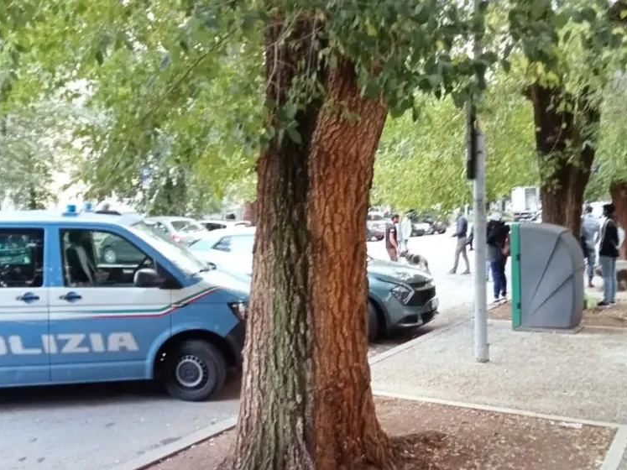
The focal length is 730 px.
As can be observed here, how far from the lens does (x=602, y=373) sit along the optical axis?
782 cm

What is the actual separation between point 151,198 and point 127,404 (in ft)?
74.5

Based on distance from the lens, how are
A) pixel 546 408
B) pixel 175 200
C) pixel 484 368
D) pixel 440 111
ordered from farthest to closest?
1. pixel 175 200
2. pixel 440 111
3. pixel 484 368
4. pixel 546 408

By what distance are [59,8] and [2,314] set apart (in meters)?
3.01

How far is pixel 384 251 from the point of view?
94.9 ft

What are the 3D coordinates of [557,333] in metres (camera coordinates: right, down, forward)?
(3.43, 1.39, 10.18)

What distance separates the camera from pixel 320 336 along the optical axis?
4608 millimetres

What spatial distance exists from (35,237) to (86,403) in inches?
69.2

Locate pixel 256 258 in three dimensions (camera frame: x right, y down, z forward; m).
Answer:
(-0.37, 0.15, 4.74)

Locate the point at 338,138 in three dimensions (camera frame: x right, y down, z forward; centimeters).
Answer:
(16, -60, 453)

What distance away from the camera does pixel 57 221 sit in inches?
289

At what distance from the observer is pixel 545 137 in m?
12.0

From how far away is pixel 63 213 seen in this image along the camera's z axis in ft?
24.8

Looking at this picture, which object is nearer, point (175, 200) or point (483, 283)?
point (483, 283)

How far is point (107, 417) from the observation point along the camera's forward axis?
277 inches

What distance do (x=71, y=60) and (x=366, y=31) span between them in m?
3.44

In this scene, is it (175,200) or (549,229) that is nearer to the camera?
(549,229)

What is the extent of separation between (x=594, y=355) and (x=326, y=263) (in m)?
5.47

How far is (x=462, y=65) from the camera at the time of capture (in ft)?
11.2

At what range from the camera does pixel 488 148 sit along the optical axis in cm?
1225

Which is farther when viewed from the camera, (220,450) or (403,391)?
(403,391)

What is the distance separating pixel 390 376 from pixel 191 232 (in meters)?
17.5

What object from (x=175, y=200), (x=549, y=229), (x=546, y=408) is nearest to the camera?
(x=546, y=408)
